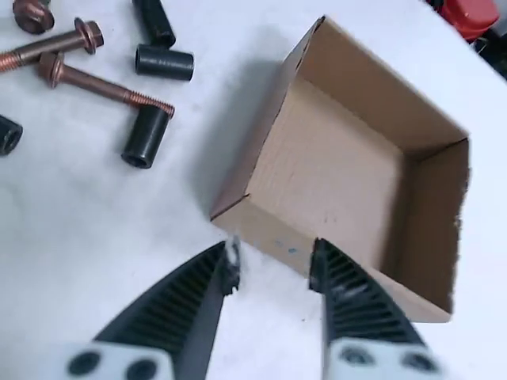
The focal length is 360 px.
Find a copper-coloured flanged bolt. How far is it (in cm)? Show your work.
Pixel: (87, 36)
Edge pixels: (13, 50), (100, 33)
Apparent span = √((100 − 13)² + (50 − 33)²) = 89 px
Real span ≈ 4.6 cm
Depth = focal length × real span ÷ apparent span = 360 × 4.6 ÷ 89 = 18.6 cm
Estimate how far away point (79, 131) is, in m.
0.200
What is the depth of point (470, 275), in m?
0.323
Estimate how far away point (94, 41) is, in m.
0.207
